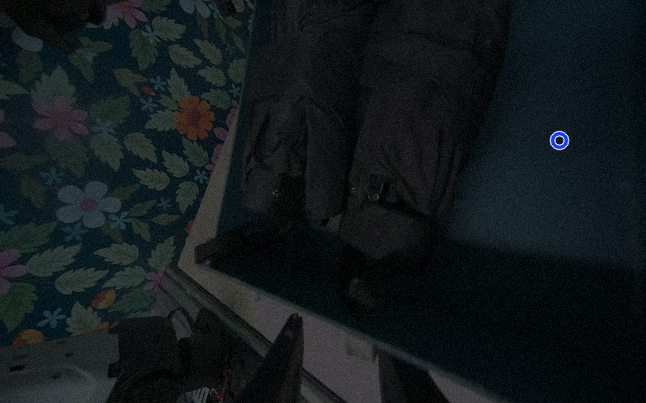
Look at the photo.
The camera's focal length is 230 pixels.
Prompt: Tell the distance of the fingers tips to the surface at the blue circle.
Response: Roughly 10.5 cm

